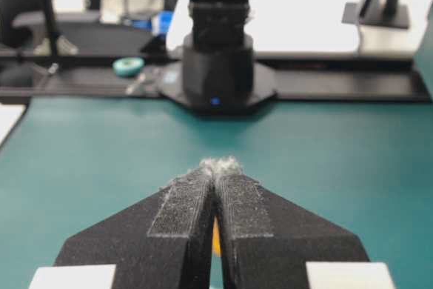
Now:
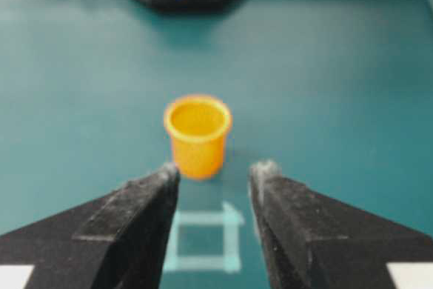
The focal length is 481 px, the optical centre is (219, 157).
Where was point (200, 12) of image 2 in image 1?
[234, 117]
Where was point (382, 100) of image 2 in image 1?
[397, 195]
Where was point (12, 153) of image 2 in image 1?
[67, 230]
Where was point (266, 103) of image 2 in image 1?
[292, 195]
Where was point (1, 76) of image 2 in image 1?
[60, 165]
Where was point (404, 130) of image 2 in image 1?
[418, 222]
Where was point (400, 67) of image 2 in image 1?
[413, 167]
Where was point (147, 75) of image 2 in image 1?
[186, 168]
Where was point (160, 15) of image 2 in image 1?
[198, 118]
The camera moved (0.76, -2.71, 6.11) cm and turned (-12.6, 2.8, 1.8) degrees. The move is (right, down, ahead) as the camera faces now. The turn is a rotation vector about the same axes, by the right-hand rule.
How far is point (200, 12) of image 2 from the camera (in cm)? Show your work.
In image 1: (234, 117)
Lens distortion: small
Without the rotation = (234, 117) rotated by (12.6, -2.8, -1.8) degrees = (208, 7)
Shift in x = 208 - 200 = 8 px, too small to triangulate
Estimated depth ≈ 67.1 cm
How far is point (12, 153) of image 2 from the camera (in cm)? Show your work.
In image 1: (67, 230)
Lens distortion: small
Without the rotation = (67, 230) rotated by (12.6, -2.8, -1.8) degrees = (43, 129)
Shift in x = 43 - 12 = 31 px
Pixels from centre = 43 - 219 = -176 px
Depth = (focal length × move right - pixels from centre × move ahead) / shift = (481 × 0.76 - (-176) × 6.11) / 31 = (365.56 - (-1075.36)) / 31 = 1440.92 / 31 = 46.5 cm
